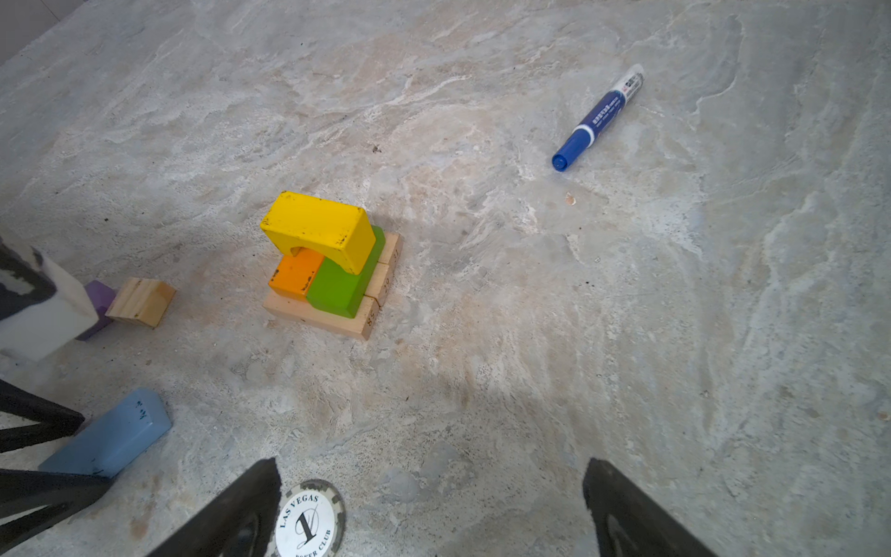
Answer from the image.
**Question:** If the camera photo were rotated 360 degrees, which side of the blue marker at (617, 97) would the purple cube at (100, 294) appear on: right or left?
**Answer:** left

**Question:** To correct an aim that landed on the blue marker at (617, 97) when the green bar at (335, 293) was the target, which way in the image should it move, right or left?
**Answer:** left

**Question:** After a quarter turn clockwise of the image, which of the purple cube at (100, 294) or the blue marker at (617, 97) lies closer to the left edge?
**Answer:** the purple cube

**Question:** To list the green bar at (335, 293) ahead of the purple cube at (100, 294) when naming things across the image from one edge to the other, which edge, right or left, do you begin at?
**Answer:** right

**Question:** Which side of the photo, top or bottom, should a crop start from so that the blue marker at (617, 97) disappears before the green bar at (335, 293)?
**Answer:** top

